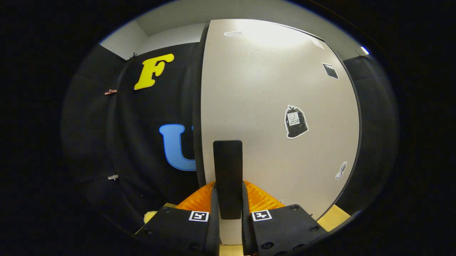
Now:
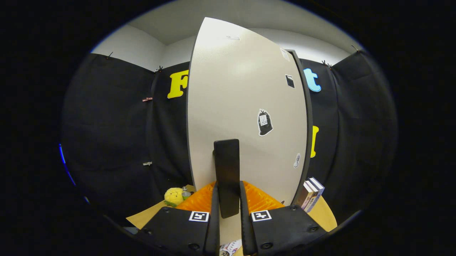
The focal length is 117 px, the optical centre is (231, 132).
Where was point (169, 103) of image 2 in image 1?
[134, 96]
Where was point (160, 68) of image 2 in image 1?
[134, 55]
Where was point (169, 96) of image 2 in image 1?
[136, 87]
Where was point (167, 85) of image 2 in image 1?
[137, 74]
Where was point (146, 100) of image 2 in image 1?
[109, 93]
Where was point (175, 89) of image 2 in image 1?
[145, 78]
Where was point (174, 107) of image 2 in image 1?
[141, 100]
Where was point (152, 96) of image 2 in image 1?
[117, 87]
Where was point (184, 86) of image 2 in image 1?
[159, 74]
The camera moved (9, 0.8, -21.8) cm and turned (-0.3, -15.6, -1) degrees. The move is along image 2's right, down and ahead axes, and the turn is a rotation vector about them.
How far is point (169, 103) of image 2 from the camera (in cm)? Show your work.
Same point in image 1: (134, 96)
Lens distortion: too large to triangulate
Depth ~ 89.1 cm
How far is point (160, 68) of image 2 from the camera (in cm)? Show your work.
Same point in image 1: (134, 55)
Lens distortion: too large to triangulate
Depth ~ 91.8 cm
